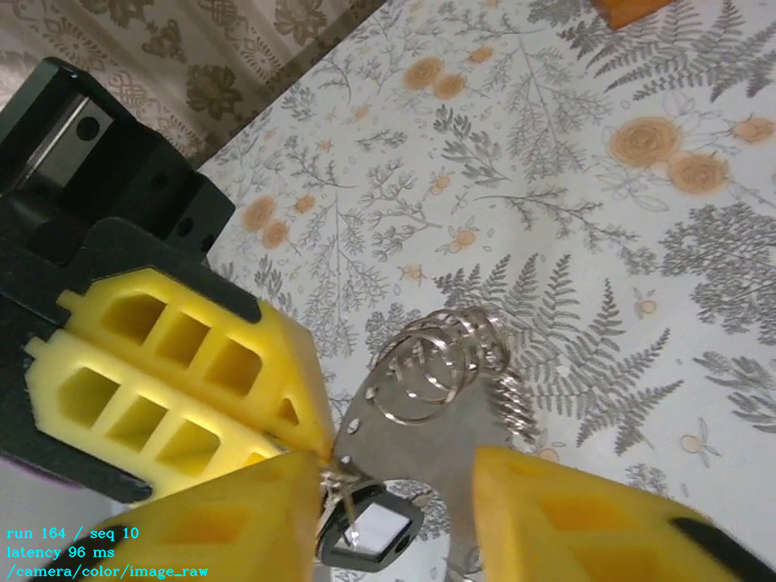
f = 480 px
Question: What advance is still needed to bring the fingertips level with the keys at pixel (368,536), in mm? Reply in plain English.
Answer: 11 mm.

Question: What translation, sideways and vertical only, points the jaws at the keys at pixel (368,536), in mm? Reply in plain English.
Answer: Slide 7 mm to the left and 34 mm down.

